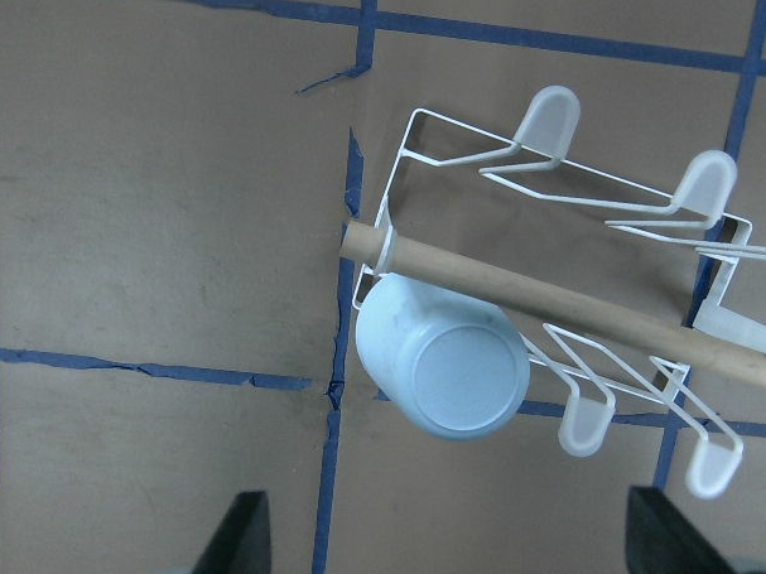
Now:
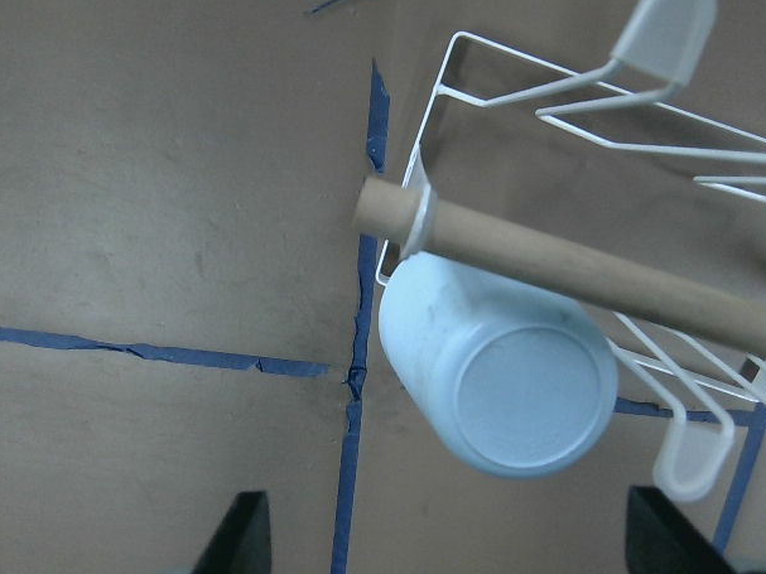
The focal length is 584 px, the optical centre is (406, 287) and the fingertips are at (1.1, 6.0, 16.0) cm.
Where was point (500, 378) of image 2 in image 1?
[445, 364]
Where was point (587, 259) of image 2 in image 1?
[498, 275]
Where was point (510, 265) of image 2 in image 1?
[446, 279]
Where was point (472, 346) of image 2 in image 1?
[424, 340]
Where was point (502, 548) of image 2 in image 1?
[462, 540]
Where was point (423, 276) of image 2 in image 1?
[390, 295]
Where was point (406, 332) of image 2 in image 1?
[378, 336]
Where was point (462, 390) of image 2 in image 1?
[417, 372]
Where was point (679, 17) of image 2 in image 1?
[557, 115]
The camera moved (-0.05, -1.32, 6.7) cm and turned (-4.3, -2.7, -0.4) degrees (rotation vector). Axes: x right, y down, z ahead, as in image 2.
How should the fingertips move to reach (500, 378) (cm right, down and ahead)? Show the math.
In image 1: (445, 364)
Lens distortion: small
Without the rotation = (445, 364) rotated by (4.3, 2.7, 0.4) degrees = (472, 320)
Shift in y = 320 - 378 = -58 px
Pixels from centre = 320 - 287 = 33 px
Depth = (focal length × move down - pixels from centre × move ahead) / shift = (584 × (-1.32) - 33 × 6.7) / (-58) = (-770.88 - 221.1) / (-58) = -991.98 / (-58) = 17.1 cm
Right of the camera = (x - centre x) × depth / focal length = (500 - 406) × 17.1 / 584 = 2.8 cm
Down from the camera = (y - centre y) × depth / focal length = (378 - 287) × 17.1 / 584 = 2.7 cm
Offset = (right, down, depth) - fingertips = (2.8, 2.7, 17.1) - (1.1, 6.0, 16.0) = (1.7, -3.3, 1.1) cm
Between the fingers? no
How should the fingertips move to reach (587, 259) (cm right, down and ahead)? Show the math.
In image 1: (498, 275)
Lens distortion: small
Without the rotation = (498, 275) rotated by (4.3, 2.7, 0.4) degrees = (527, 231)
Shift in x = 527 - 587 = -60 px
Pixels from centre = 527 - 406 = 121 px
Depth = (focal length × move right - pixels from centre × move ahead) / shift = (584 × (-0.05) - 121 × 6.7) / (-60) = (-29.2 - 810.7) / (-60) = -839.9 / (-60) = 14.0 cm
Right of the camera = (x - centre x) × depth / focal length = (587 - 406) × 14.0 / 584 = 4.3 cm
Down from the camera = (y - centre y) × depth / focal length = (259 - 287) × 14.0 / 584 = -0.7 cm
Offset = (right, down, depth) - fingertips = (4.3, -0.7, 14.0) - (1.1, 6.0, 16.0) = (3.2, -6.7, -2.0) cm
Between the fingers? no
